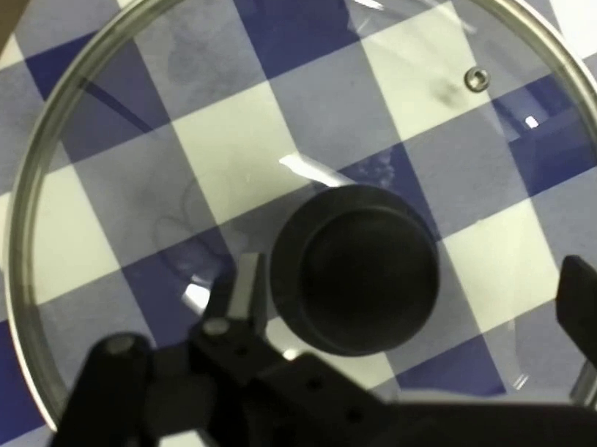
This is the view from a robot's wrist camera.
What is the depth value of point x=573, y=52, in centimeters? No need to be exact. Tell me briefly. The distance between the lens and point x=573, y=52 is 21 cm.
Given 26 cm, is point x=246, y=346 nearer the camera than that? yes
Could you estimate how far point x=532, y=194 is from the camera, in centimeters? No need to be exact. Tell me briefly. Measured from the camera, point x=532, y=194 is 22 cm away.
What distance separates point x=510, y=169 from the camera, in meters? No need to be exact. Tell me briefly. The distance between the lens and point x=510, y=169 is 0.22 m.
